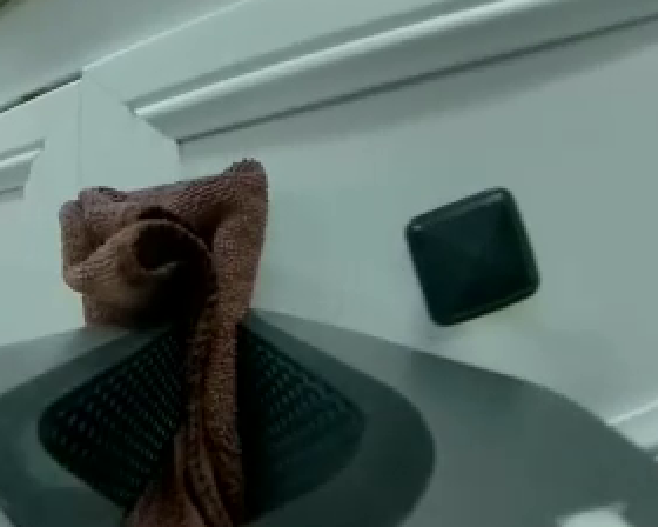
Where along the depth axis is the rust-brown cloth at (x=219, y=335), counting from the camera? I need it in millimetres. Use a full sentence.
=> The depth of the rust-brown cloth at (x=219, y=335) is 105 mm.
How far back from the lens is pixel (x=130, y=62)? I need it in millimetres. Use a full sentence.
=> Pixel (x=130, y=62) appears at a camera distance of 115 mm.
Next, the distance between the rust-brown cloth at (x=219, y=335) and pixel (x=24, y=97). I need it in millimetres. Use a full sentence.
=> A straight line from the rust-brown cloth at (x=219, y=335) to pixel (x=24, y=97) would be 174 mm long.
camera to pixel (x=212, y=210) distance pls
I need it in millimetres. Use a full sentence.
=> The photo places pixel (x=212, y=210) at a depth of 98 mm.
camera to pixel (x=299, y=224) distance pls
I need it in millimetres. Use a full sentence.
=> The depth at pixel (x=299, y=224) is 121 mm.
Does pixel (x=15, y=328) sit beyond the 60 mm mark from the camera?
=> yes
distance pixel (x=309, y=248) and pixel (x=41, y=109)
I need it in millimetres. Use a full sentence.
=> In the real scene, pixel (x=309, y=248) and pixel (x=41, y=109) are separated by 155 mm, point to point.
